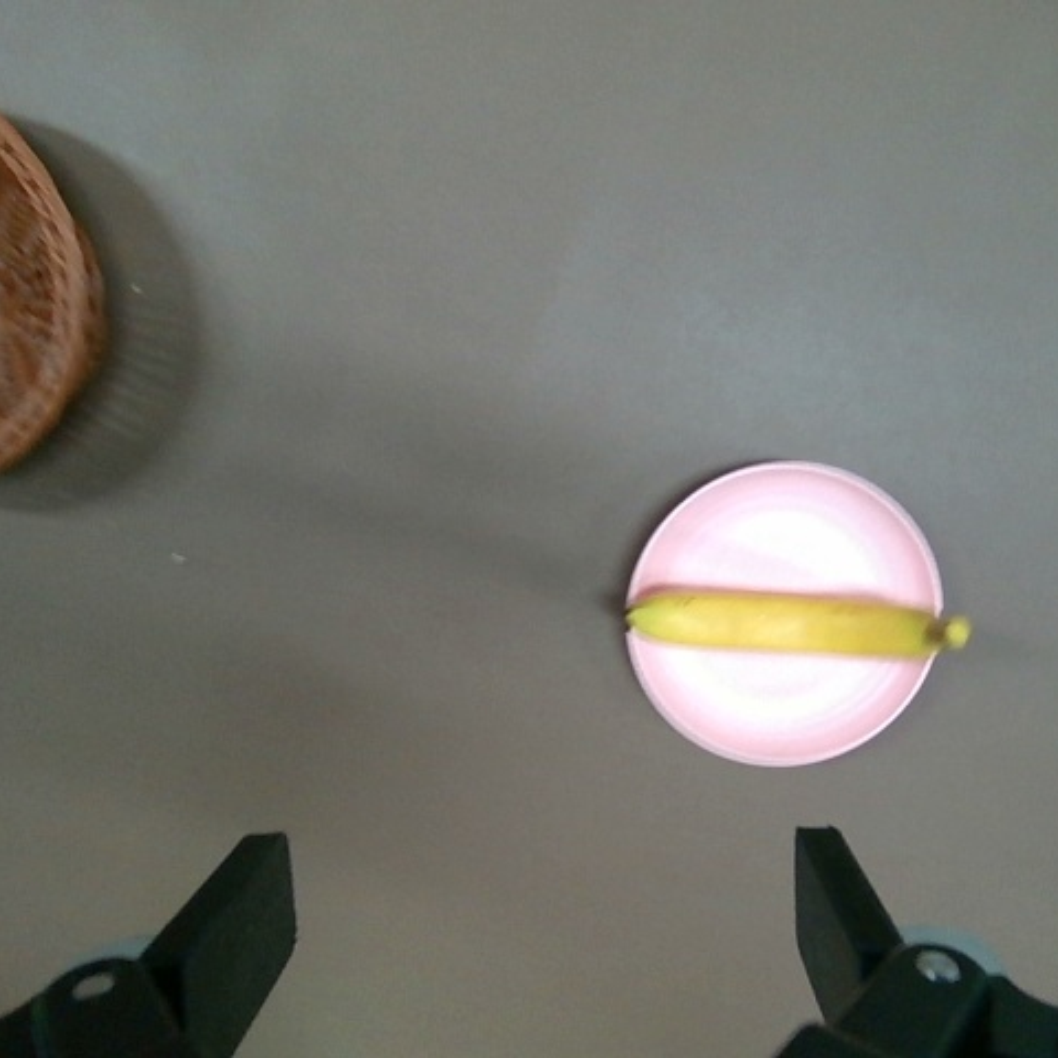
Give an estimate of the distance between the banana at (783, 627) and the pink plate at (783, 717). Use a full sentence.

As the crow flies, the banana at (783, 627) to the pink plate at (783, 717) is 77 mm.

